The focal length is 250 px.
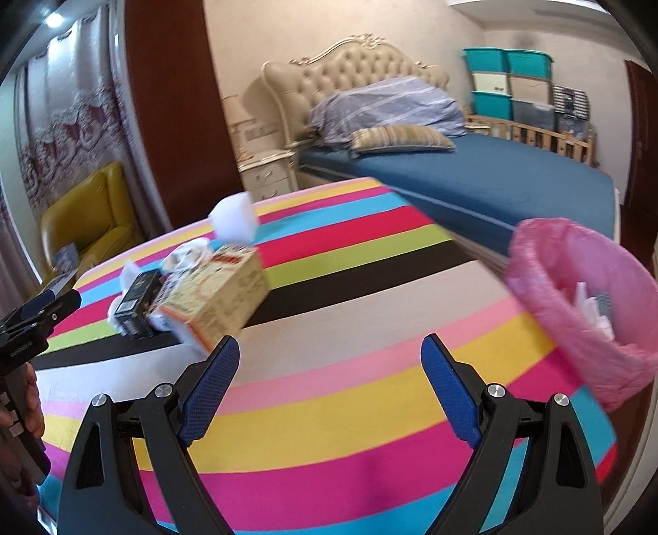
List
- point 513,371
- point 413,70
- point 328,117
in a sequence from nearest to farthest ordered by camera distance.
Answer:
point 513,371, point 328,117, point 413,70

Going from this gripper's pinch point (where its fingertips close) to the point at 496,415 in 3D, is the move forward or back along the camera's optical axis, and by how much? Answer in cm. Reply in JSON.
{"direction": "back", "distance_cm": 7.3}

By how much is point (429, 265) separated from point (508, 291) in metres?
0.09

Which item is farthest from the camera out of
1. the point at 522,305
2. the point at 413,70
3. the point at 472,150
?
the point at 413,70

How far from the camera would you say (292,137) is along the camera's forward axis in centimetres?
180.2

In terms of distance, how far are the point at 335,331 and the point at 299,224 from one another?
21.9 cm

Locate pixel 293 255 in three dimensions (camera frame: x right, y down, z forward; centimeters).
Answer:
(-4.6, -2.1, 31.2)

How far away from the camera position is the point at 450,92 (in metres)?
2.27

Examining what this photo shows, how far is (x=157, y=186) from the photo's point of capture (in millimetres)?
629

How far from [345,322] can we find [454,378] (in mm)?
136

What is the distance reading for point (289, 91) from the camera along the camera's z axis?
5.094 feet

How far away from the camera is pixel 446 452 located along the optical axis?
0.11 m

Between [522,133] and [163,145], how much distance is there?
3376 millimetres

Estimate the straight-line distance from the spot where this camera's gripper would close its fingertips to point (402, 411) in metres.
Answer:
0.07

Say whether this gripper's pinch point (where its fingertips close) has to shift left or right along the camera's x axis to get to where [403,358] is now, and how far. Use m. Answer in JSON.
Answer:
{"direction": "right", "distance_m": 0.052}

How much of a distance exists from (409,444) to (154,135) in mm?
890

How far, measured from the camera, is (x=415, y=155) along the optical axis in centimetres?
114.3

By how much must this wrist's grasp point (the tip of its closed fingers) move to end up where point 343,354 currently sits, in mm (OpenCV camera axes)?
(8, 25, 57)

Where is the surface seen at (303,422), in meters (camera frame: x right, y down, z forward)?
(-0.018, 0.098, 0.145)

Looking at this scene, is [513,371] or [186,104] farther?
[186,104]

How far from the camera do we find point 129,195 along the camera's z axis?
129.4cm

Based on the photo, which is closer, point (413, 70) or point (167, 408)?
point (167, 408)

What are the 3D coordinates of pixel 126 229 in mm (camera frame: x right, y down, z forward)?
(-1185, -247, 1096)

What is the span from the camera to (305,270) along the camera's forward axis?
11.11 inches

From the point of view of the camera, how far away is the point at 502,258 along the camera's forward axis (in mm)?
681

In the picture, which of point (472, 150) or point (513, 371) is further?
point (472, 150)

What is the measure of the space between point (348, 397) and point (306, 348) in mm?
55
